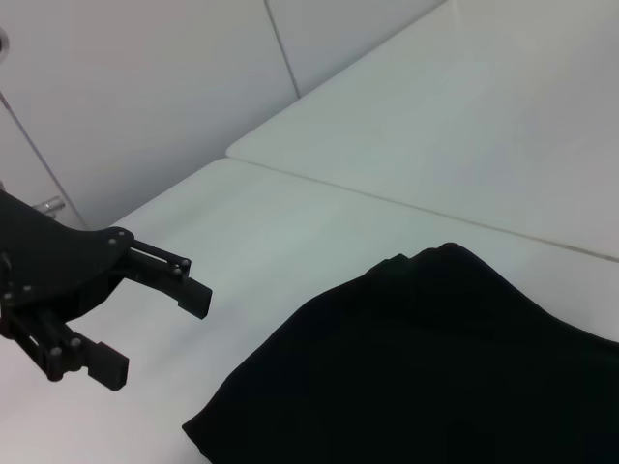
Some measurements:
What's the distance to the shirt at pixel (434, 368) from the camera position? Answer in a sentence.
The shirt at pixel (434, 368) lies at roughly 41.0 cm from the camera.
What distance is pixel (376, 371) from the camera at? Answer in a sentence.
From the viewpoint of this photo, pixel (376, 371) is 42.6 cm away.
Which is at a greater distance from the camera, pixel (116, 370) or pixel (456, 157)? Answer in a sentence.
As for pixel (116, 370) and pixel (456, 157), the farther away is pixel (456, 157).
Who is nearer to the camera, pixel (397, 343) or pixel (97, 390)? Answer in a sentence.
The nearer to the camera, of pixel (397, 343) and pixel (97, 390), is pixel (397, 343).
